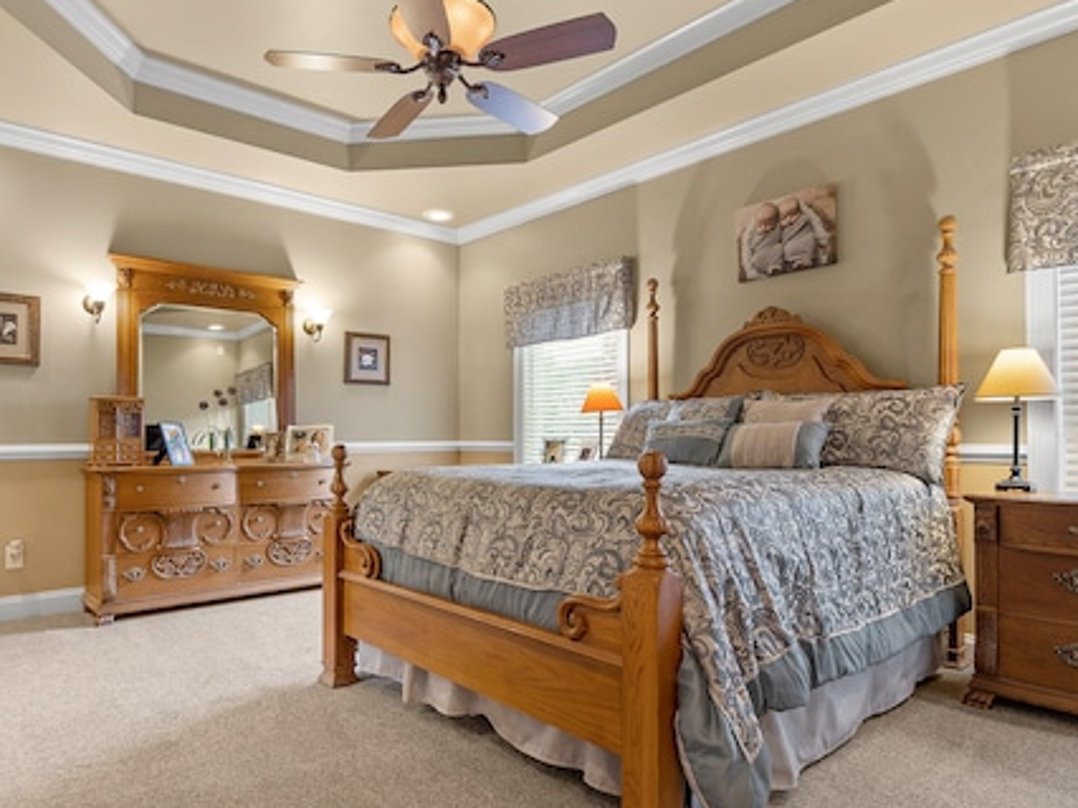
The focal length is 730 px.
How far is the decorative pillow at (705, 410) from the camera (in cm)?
367.2
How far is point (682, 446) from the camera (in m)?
3.47
